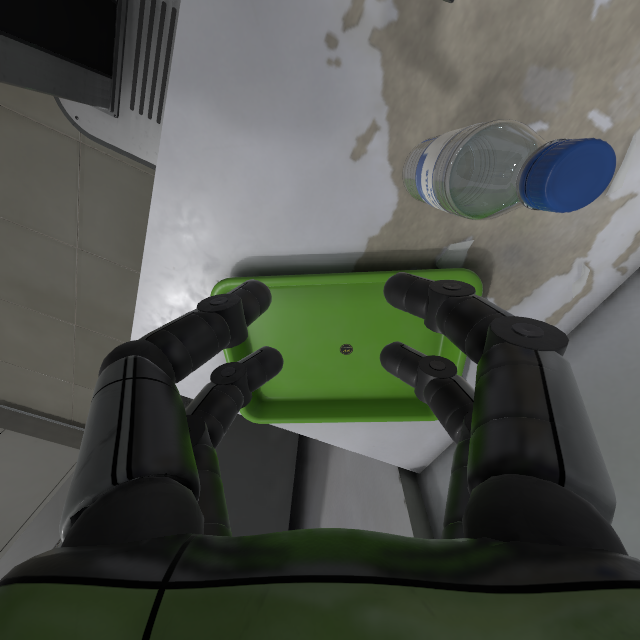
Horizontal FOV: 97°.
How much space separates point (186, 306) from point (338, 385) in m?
0.269

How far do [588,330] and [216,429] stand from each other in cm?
50.6

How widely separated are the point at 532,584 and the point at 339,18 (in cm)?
38.3

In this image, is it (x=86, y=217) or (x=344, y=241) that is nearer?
(x=344, y=241)

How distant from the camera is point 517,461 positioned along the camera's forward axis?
0.141 feet

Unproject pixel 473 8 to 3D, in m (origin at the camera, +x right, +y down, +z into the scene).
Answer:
(0.139, -0.283, 0.253)

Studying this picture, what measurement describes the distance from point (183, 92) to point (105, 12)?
591 mm

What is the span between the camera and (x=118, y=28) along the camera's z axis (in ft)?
2.043

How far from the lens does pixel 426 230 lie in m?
0.348

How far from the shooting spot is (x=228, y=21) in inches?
10.28

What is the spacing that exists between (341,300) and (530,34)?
321 mm

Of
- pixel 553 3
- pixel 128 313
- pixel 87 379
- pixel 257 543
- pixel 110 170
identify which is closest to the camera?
pixel 257 543

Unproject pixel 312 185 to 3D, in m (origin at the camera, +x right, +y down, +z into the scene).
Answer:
(-0.009, -0.158, 0.326)

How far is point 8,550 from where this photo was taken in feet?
3.772

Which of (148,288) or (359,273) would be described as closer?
(359,273)

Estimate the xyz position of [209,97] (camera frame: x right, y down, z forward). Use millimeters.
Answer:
(-115, -231, 289)

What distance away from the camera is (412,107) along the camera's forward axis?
28.9cm

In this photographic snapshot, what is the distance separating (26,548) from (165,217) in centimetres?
190.8

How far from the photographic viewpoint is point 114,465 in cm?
4.5

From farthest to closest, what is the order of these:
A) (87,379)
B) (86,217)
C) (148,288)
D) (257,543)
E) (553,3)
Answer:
(87,379)
(86,217)
(148,288)
(553,3)
(257,543)

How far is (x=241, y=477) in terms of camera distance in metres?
0.944

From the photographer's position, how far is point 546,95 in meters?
0.281

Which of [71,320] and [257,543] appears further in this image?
[71,320]
